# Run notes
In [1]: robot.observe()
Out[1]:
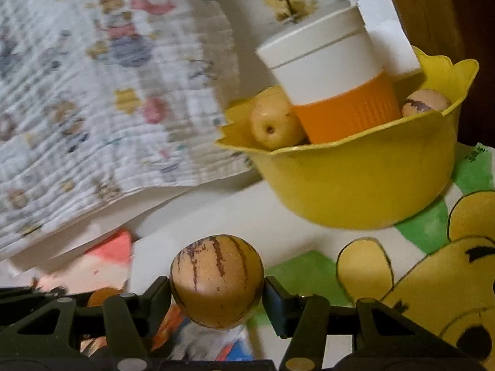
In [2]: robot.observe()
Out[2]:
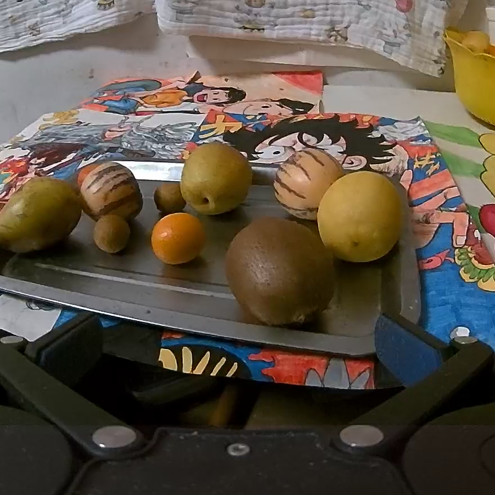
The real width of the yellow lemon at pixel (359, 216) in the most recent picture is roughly 5.5 cm.
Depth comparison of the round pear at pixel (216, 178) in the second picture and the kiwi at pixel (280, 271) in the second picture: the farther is the round pear.
